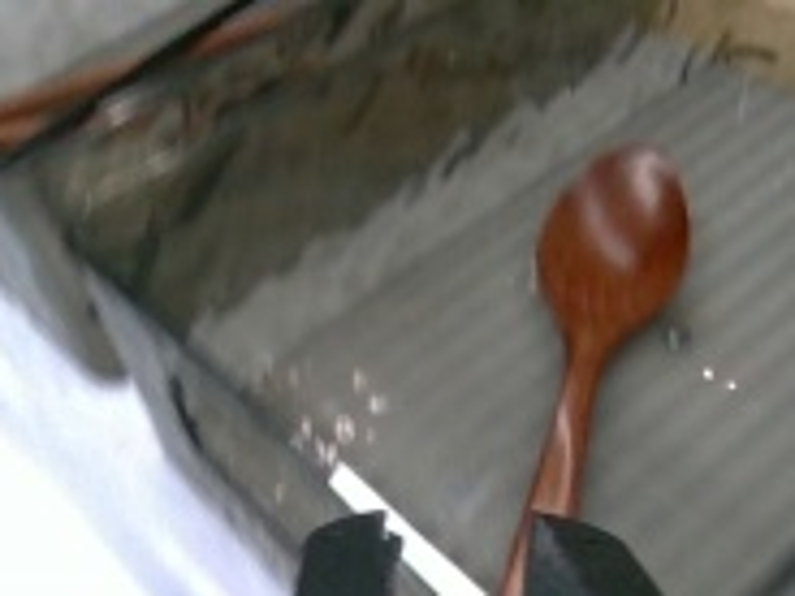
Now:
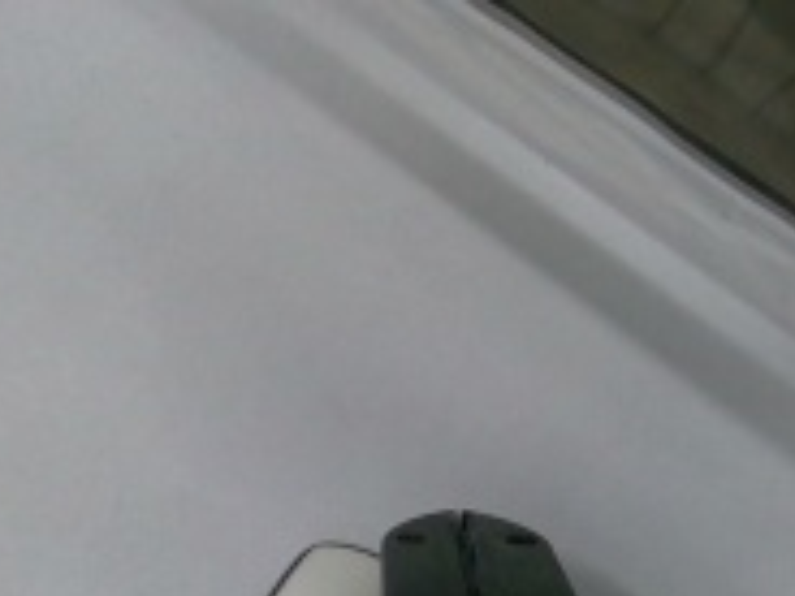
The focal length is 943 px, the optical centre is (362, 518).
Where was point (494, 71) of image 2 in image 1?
out of view
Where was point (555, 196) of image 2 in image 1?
out of view
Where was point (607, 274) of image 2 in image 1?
out of view
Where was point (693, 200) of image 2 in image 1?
out of view
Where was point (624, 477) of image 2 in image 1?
out of view
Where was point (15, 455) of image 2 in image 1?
out of view
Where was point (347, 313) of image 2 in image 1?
out of view
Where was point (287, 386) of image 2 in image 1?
out of view
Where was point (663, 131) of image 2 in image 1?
out of view
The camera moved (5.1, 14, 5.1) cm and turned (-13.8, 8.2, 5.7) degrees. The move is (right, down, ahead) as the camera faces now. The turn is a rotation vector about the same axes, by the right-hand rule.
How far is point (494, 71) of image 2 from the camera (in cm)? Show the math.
In image 1: out of view, so can't triangulate
Depth by eye: about 14.3 cm
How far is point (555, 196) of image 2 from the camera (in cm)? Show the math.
In image 1: out of view, so can't triangulate
Depth by eye: about 13.6 cm
